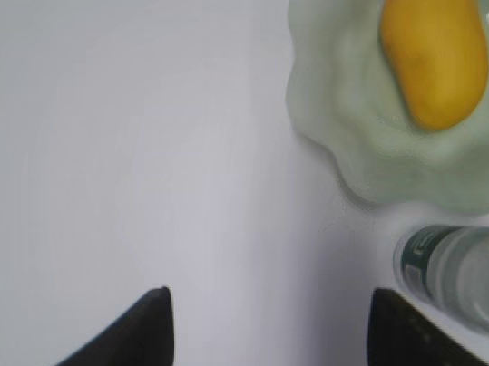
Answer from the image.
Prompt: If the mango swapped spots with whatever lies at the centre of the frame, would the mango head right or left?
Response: left

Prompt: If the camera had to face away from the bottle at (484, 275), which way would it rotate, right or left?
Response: left

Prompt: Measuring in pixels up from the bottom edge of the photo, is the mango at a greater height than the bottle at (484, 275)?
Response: yes

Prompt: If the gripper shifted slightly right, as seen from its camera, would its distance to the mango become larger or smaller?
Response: smaller

